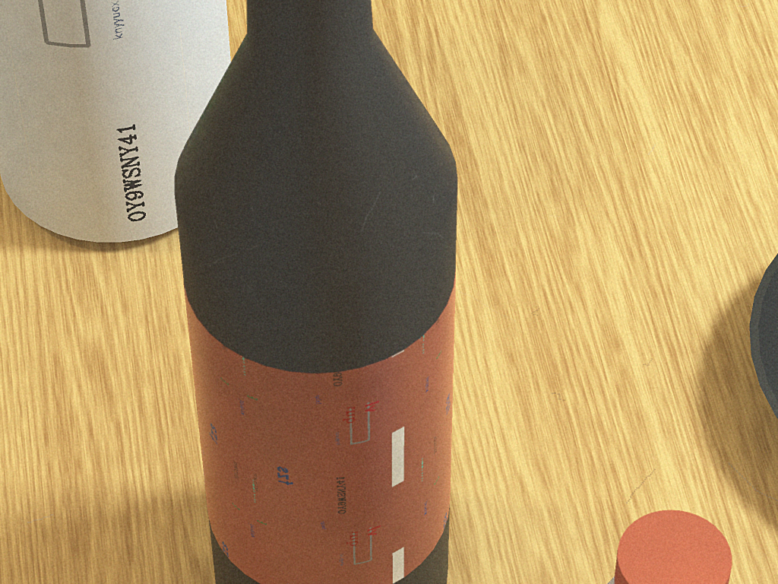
From where the picture was taken, the spot at pixel [233, 81] is about 612 millimetres away.
distance from the spot at pixel [233, 81] to the spot at pixel [150, 461] is roughly 236 millimetres
The picture puts the spot at pixel [777, 257] at a depth of 837 millimetres.
The distance from the camera to the spot at pixel [456, 356] is 845 millimetres.
The distance from the spot at pixel [777, 257] to the spot at pixel [446, 414] is 184 millimetres.
